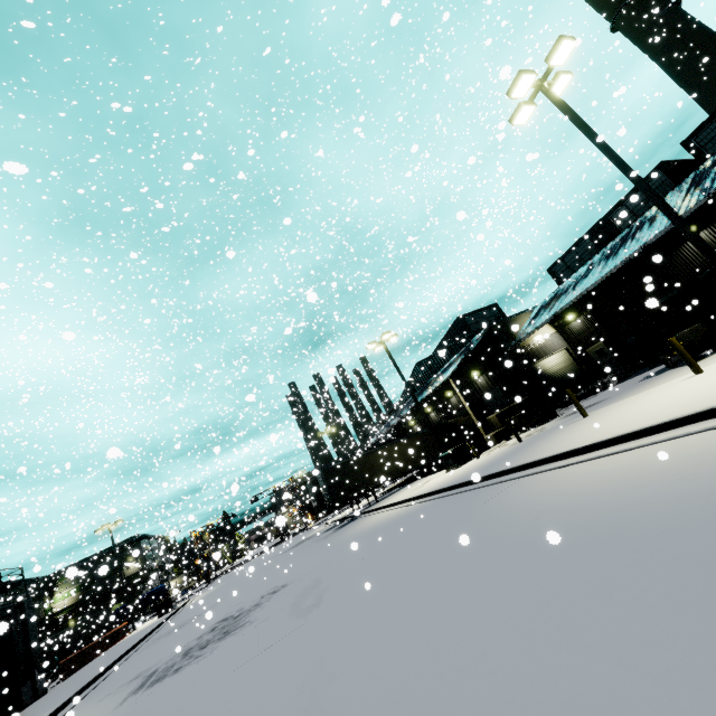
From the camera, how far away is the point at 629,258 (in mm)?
18734

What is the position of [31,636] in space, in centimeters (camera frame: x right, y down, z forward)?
(-1771, 1509, 1944)

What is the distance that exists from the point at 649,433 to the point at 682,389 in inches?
118

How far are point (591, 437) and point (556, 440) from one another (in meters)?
2.79

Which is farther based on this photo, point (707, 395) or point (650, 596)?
point (707, 395)

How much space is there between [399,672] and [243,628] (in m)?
8.86

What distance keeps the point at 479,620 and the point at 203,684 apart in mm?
6583

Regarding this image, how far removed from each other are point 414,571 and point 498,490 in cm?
447

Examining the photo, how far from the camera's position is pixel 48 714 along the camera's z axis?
38.8 ft

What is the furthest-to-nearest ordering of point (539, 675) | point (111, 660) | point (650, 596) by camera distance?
1. point (111, 660)
2. point (650, 596)
3. point (539, 675)

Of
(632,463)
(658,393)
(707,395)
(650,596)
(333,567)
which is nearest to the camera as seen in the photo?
(650,596)

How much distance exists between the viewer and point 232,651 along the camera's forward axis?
28.0 ft

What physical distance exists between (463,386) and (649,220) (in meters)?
18.4

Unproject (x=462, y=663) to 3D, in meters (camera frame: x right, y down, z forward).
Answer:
(1.01, 2.95, 3.46)

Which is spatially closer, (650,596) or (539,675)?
(539,675)

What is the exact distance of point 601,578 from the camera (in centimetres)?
362

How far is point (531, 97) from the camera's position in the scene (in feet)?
38.2

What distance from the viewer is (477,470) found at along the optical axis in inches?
601

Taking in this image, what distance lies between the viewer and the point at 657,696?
7.09 feet

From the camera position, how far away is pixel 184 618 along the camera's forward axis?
23000 millimetres

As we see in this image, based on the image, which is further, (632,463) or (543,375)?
(543,375)

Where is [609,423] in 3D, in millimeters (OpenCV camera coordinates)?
(6977, 1818, 9945)

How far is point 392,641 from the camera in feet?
15.4
